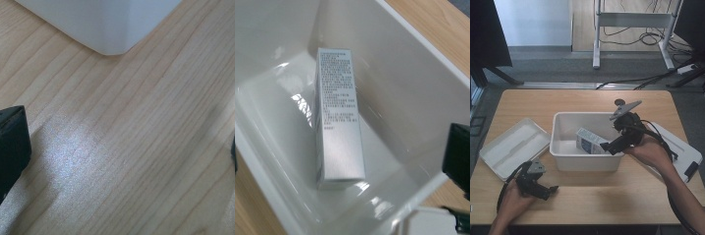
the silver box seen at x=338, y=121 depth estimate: 0.193m
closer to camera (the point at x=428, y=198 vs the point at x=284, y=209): the point at x=284, y=209
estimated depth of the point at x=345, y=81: 0.211m
